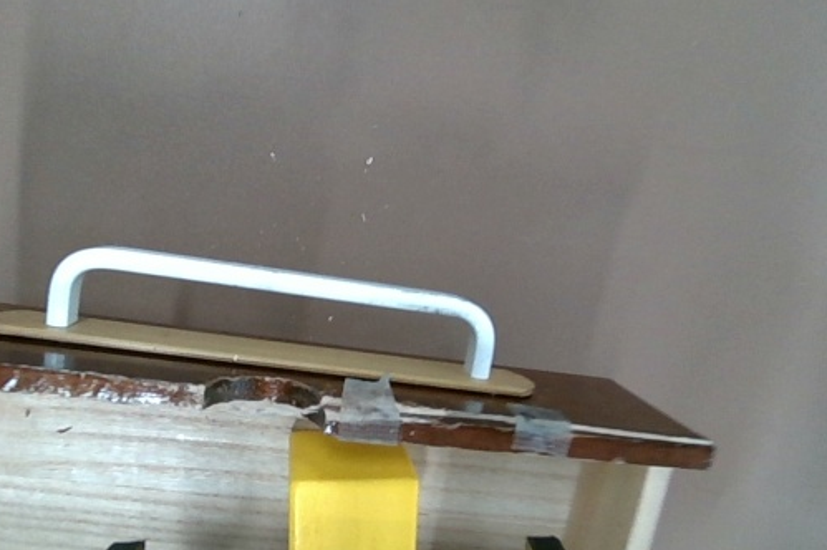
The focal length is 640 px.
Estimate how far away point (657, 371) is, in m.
0.434
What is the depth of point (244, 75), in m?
0.351
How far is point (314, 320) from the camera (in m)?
0.394
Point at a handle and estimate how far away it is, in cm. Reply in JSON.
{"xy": [105, 257], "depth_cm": 22.4}
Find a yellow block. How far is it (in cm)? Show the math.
Position in the image: (355, 492)
Edge pixels: (291, 513), (417, 515)
Size in pixels = √((417 − 291)² + (515 − 513)²) = 126 px
Real size ≈ 4.7 cm
Distance from the camera = focal length × real size / size in pixels = 640 × 4.7 / 126 = 23.9 cm
